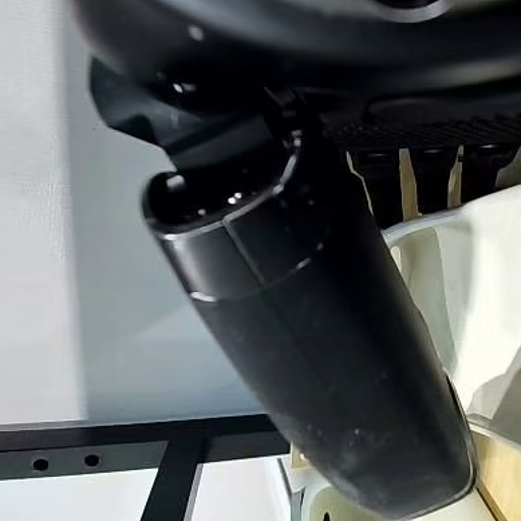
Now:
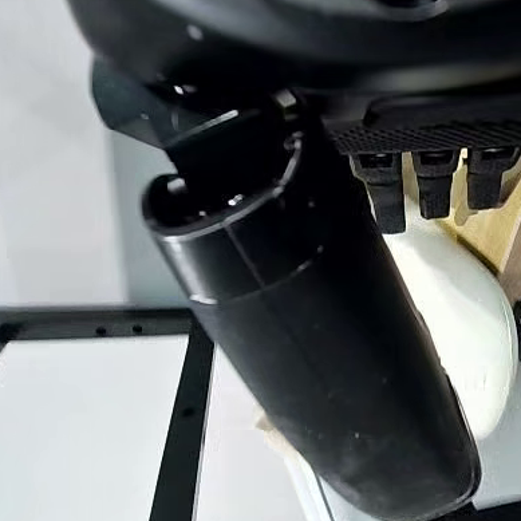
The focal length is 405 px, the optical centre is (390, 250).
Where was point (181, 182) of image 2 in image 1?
on the gripper
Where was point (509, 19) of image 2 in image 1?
on the gripper
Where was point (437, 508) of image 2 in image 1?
on the gripper
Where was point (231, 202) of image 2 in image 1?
on the gripper
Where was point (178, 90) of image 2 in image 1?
on the gripper
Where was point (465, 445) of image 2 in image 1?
on the gripper
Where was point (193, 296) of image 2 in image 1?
on the gripper
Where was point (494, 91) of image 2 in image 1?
on the gripper
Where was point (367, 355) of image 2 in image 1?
on the gripper
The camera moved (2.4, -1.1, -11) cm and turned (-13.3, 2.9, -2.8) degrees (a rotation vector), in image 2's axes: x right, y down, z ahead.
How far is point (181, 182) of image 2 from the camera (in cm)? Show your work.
In image 1: it moves with the camera, so can't triangulate
Depth by eye ~ 5.8 cm
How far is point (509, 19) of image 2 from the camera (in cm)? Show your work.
In image 1: it moves with the camera, so can't triangulate
Depth by eye ~ 4.7 cm
